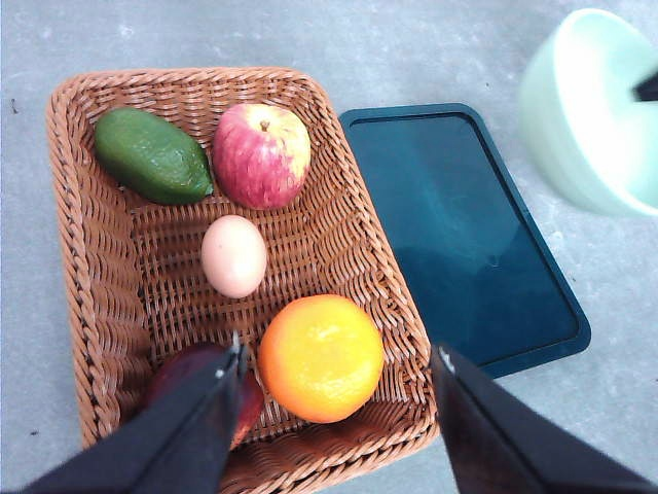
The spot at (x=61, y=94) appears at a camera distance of 0.311m.
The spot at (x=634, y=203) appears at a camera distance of 0.270m.
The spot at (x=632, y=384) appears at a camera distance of 0.404m.
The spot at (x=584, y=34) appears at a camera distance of 0.316m.
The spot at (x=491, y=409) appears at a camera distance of 0.091m.
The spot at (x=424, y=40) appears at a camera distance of 0.545m.
